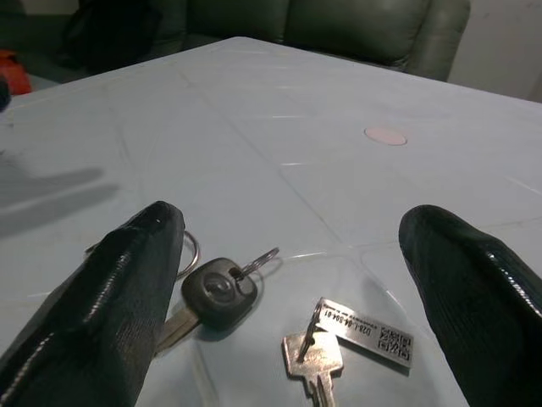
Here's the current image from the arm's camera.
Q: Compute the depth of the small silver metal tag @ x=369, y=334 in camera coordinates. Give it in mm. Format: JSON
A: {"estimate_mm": 163}
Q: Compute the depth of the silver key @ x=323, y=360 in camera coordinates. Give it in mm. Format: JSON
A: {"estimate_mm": 149}
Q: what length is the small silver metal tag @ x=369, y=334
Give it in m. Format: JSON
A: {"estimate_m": 0.045}
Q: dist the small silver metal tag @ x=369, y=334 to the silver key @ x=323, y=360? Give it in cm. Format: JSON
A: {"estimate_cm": 2.8}
